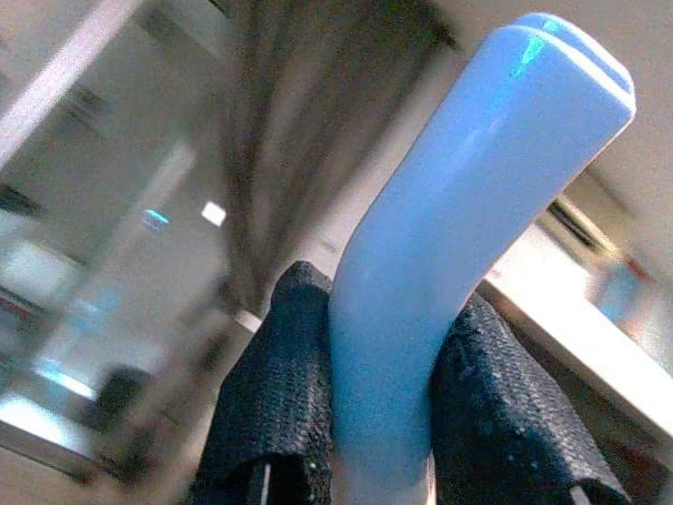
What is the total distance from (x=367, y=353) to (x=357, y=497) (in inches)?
1.18

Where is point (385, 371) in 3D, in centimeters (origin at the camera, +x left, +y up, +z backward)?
(-0.8, -1.9, -7.3)

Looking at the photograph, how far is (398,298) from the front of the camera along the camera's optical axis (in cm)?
7.0

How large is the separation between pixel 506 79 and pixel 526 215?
2.1 cm

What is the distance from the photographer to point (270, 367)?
62 mm

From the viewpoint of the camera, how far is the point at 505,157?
66 millimetres

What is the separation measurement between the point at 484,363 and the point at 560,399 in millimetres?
15

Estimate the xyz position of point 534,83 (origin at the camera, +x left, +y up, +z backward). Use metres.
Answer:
(-0.028, 0.023, -0.063)

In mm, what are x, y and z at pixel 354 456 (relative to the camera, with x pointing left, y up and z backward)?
(-3, -36, -80)

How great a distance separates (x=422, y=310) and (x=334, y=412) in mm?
24

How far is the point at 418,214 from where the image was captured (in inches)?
2.67

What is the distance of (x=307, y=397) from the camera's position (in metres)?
0.060

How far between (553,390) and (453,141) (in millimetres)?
41

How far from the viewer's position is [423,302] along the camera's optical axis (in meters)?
0.070

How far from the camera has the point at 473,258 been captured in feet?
0.233

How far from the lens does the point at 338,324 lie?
0.072m

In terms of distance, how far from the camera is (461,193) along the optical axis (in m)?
0.067

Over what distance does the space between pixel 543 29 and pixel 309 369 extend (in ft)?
0.193
